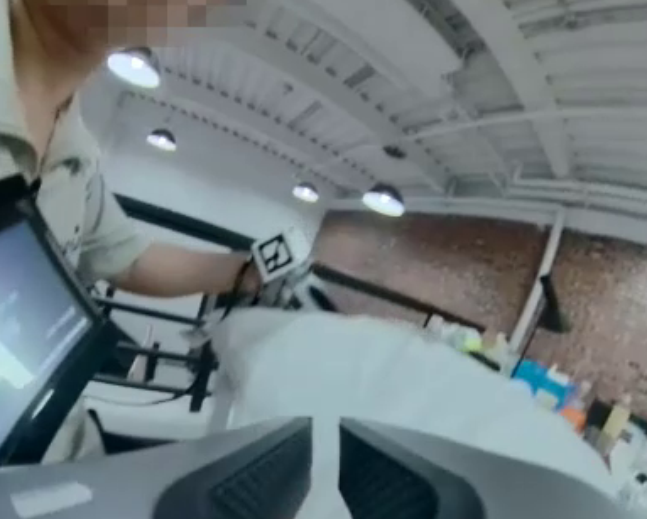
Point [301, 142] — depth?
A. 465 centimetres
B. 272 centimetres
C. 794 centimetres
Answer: A
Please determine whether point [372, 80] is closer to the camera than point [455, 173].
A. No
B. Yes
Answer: B
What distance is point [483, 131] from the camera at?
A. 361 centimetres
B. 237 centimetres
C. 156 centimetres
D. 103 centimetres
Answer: B
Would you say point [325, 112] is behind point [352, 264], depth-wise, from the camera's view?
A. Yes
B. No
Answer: B
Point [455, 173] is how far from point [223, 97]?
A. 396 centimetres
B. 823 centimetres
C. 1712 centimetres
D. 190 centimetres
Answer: A
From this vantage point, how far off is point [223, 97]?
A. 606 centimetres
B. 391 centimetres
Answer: B
